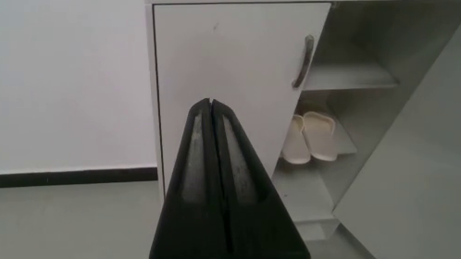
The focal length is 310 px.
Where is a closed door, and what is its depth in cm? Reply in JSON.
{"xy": [233, 55], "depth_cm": 42.7}
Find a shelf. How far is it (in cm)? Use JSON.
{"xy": [348, 78], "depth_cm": 59.8}
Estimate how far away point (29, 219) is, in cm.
93.5
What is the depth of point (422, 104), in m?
0.534
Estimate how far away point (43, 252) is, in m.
0.871
